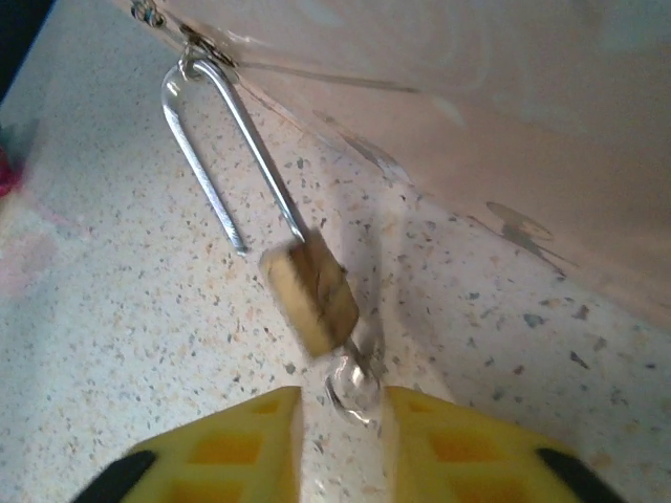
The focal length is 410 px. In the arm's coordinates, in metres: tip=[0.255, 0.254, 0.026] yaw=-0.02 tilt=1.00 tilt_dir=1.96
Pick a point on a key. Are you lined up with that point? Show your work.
Key: at (353, 385)
Going straight down, the gripper lands at: (379, 412)
Error right in the image ≈ -0.008 m
Error up in the image ≈ 0.008 m
Image right, in the arm's axes = (cos(yaw), sin(yaw)) = (cos(-0.02), sin(-0.02)) = (1.000, -0.020)
Image up, in the arm's axes = (-sin(yaw), cos(yaw)) = (0.020, 1.000)
Move = error right × image right + error up × image up = -0.008 × (1.000, -0.020) + 0.008 × (0.020, 1.000) = (-0.008, 0.008) m
Target = tip + move = (0.255, 0.254) + (-0.008, 0.008) = (0.247, 0.262) m
Distance to move = √((-0.008)² + 0.008²) = 0.011 m
Lined up (within 0.02 m)? 0.011 < 0.02, so yes
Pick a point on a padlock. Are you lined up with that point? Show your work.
Padlock: at (311, 292)
Going straight down, the gripper lands at: (379, 412)
Error right in the image ≈ 0.001 m
Error up in the image ≈ 0.024 m
Image right, in the arm's axes = (cos(yaw), sin(yaw)) = (cos(-0.02), sin(-0.02)) = (1.000, -0.020)
Image up, in the arm's axes = (-sin(yaw), cos(yaw)) = (0.020, 1.000)
Move = error right × image right + error up × image up = 0.001 × (1.000, -0.020) + 0.024 × (0.020, 1.000) = (0.001, 0.024) m
Target = tip + move = (0.255, 0.254) + (0.001, 0.024) = (0.256, 0.278) m
Distance to move = √(0.001² + 0.024²) = 0.024 m
Lined up (within 0.02 m)? 0.024 ≥ 0.02, so no
